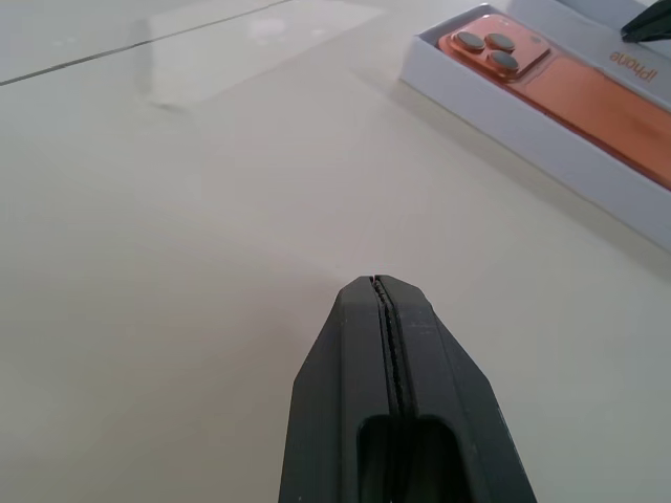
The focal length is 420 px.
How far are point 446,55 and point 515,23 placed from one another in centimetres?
7.2

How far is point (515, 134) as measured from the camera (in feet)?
0.618

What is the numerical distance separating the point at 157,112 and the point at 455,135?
0.426 ft

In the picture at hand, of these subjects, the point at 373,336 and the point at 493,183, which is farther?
the point at 493,183

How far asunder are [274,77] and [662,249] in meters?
0.194

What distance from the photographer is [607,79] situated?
0.697 feet

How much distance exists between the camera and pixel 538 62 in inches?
8.08

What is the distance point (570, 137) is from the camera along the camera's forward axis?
0.177 meters

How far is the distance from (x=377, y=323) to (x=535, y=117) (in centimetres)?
15.3

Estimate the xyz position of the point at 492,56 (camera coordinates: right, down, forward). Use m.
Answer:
(0.073, -0.093, 0.192)

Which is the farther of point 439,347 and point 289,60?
point 289,60

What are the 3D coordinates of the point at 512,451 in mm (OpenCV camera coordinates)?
(24, 27, 56)

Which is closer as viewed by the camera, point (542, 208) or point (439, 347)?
point (439, 347)

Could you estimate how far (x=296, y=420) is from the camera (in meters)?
0.062

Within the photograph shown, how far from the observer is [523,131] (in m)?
0.186

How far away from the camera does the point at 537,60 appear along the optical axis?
0.671ft

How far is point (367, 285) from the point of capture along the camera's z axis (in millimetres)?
88

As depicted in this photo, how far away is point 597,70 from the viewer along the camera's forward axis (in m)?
0.214

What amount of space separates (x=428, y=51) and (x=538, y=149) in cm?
6.8

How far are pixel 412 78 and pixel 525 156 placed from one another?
6.6 centimetres

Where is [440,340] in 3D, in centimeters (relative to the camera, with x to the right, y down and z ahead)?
(1.7, 1.4, 6.8)
